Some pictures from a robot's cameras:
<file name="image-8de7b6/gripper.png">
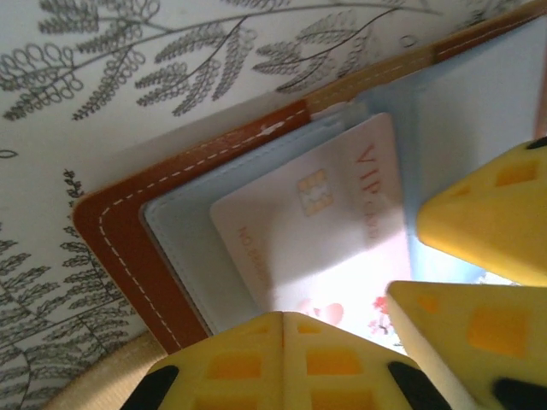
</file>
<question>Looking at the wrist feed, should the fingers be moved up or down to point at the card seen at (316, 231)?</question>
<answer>up</answer>
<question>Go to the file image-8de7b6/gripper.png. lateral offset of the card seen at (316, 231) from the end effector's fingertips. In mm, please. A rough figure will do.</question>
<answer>right 9 mm</answer>
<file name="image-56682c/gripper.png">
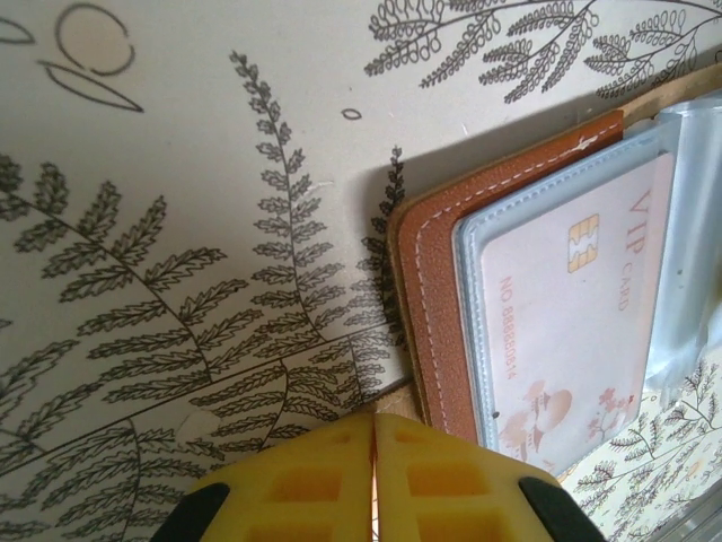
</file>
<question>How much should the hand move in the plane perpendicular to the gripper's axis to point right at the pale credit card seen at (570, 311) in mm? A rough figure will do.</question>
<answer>right 45 mm, up 21 mm</answer>
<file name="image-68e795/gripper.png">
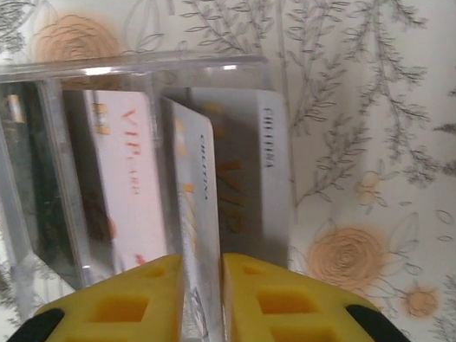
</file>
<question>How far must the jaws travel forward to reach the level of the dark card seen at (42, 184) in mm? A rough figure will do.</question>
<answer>42 mm</answer>
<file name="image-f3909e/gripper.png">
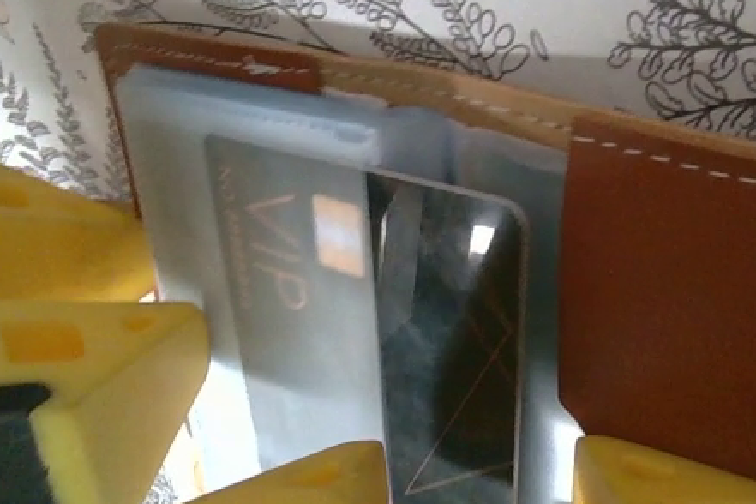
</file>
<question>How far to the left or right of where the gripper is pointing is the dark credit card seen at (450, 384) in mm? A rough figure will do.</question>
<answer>left 4 mm</answer>
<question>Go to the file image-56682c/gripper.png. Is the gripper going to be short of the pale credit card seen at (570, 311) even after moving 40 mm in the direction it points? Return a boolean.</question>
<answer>false</answer>
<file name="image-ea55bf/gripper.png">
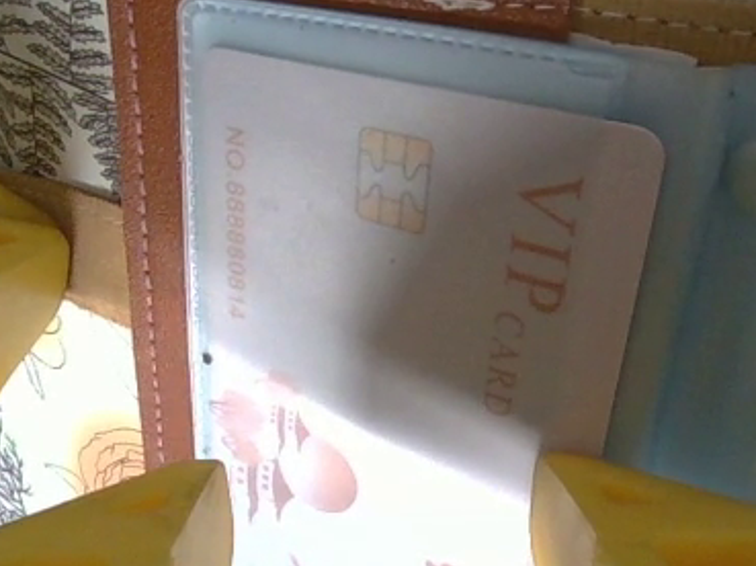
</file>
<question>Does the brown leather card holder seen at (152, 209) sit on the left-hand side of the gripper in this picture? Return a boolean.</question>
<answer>true</answer>
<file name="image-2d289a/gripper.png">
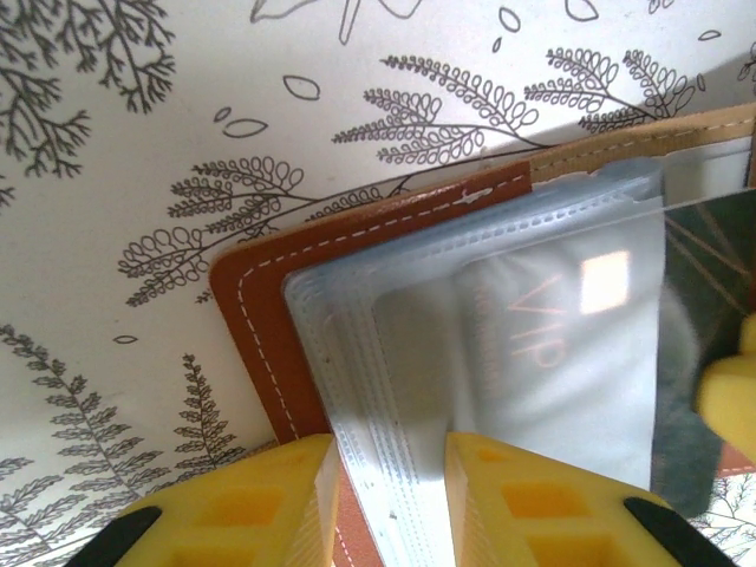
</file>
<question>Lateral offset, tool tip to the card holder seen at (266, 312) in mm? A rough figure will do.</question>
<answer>left 21 mm</answer>
